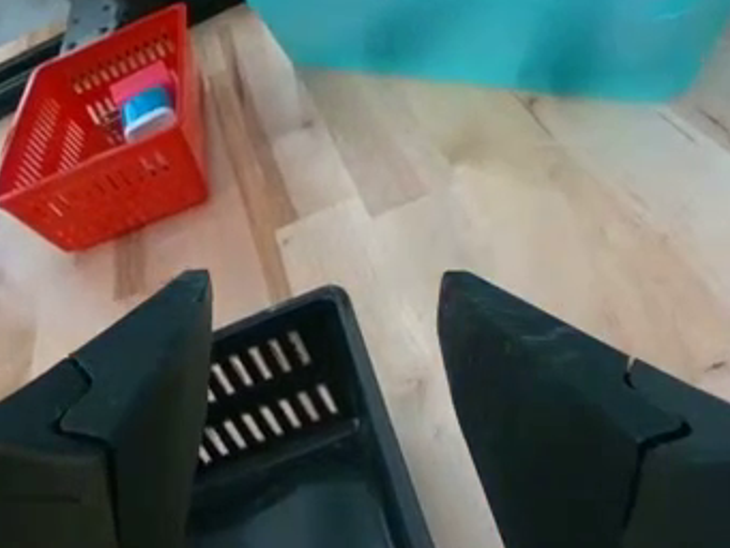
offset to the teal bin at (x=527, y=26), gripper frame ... Right: 10.6 cm, up: 1.4 cm and forward: 21.5 cm
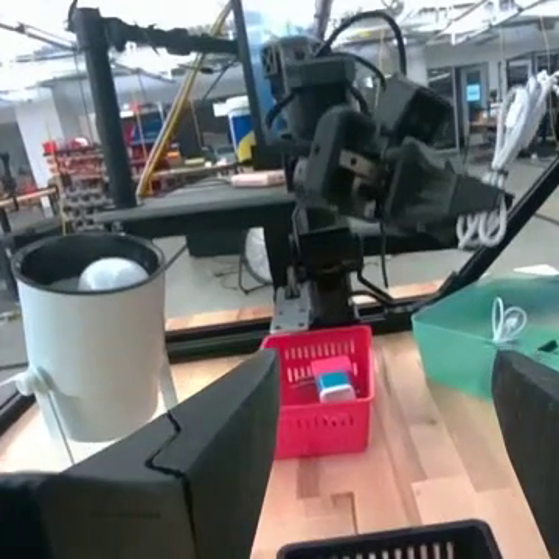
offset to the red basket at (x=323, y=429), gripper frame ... Left: 2.7 cm, down: 19.5 cm and forward: 24.7 cm
